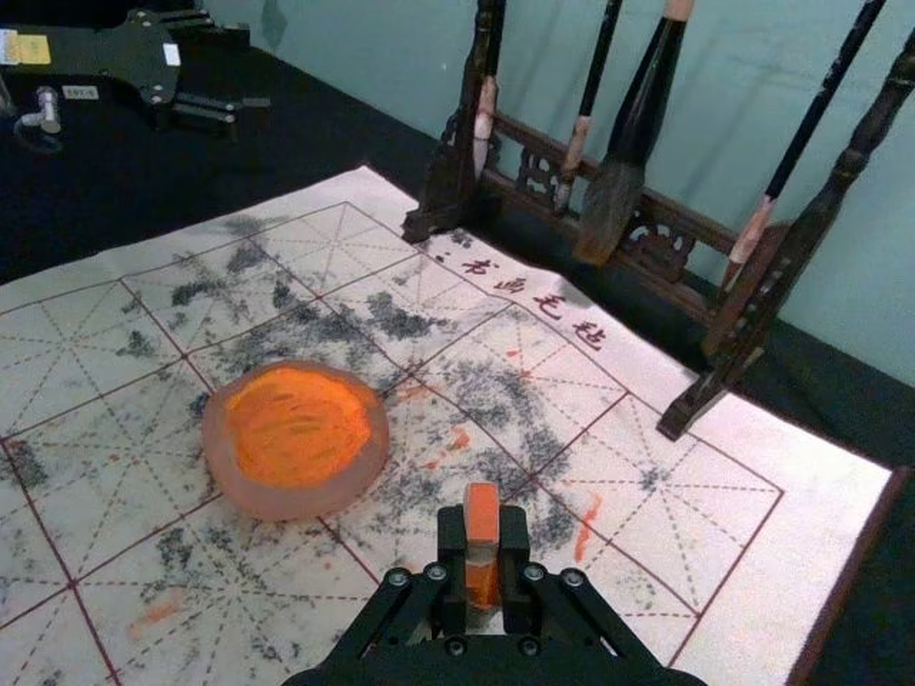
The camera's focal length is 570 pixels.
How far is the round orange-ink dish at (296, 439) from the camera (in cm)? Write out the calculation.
Real size ~ 9.3 cm
Edges: (204, 449), (387, 430)
Size in the image = sqrt((387 - 204)**2 + (449 - 430)**2) = 184 px
Distance = focal length * real size / size in the image = 570 * 9.3 / 184 = 28.8 cm
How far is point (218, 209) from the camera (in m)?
0.473
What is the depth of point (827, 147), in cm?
36.7
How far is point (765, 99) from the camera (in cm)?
38.4
